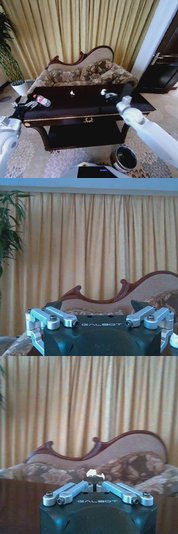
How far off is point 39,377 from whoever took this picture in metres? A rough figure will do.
2.3
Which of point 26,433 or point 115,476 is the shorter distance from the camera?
point 115,476
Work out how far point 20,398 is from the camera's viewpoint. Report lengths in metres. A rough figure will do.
2.3
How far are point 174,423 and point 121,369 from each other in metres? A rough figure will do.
1.1
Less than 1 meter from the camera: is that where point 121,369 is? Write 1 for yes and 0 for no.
0
